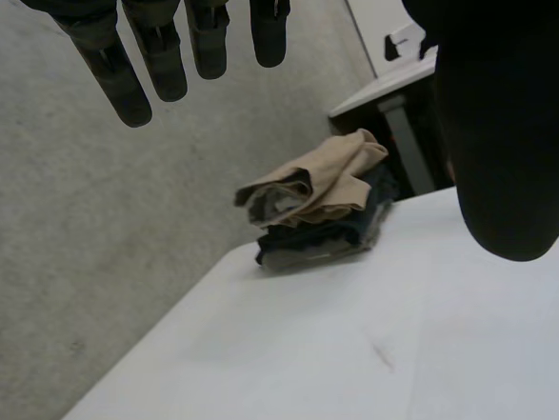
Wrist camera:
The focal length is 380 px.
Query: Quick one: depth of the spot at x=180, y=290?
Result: 82.6cm
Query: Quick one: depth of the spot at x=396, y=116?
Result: 164.4cm
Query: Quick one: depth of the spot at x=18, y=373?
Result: 55.2cm
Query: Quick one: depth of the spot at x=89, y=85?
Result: 76.8cm
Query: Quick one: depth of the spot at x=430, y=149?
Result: 173.8cm
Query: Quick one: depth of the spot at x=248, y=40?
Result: 132.9cm
